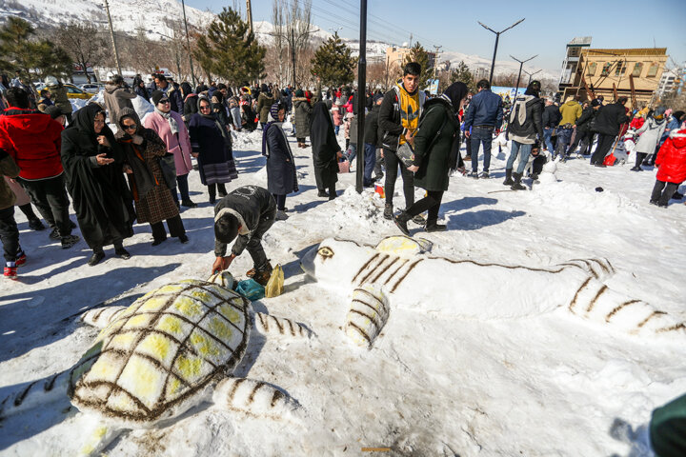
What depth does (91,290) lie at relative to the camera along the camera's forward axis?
3.46 meters

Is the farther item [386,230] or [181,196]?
[181,196]

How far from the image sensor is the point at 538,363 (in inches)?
96.3

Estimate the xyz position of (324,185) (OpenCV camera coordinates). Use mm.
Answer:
(-337, -787, 5922)

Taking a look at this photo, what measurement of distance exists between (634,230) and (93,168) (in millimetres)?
7441

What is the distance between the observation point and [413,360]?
245cm

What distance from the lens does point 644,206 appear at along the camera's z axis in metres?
6.30

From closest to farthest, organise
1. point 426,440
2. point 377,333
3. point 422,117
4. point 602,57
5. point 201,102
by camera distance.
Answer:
point 426,440, point 377,333, point 422,117, point 201,102, point 602,57

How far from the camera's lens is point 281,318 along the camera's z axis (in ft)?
8.71

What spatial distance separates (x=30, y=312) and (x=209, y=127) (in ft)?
11.3

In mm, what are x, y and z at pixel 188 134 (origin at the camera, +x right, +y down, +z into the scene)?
(-2575, -1561, 5422)

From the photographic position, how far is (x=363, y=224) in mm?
4613

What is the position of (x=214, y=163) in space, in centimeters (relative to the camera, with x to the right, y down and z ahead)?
(-222, -113, 564)

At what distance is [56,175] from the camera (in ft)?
13.6

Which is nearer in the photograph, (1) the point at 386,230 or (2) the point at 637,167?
(1) the point at 386,230

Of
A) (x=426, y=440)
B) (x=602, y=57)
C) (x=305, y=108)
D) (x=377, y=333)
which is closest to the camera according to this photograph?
(x=426, y=440)

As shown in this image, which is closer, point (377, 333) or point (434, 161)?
point (377, 333)

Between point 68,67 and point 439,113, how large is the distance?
35.6m

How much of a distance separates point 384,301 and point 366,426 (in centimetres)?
115

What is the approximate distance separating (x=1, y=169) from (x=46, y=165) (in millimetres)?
672

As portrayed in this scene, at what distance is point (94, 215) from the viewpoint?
3.77m

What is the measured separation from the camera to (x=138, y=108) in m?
7.45

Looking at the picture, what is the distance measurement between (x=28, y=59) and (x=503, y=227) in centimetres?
3322
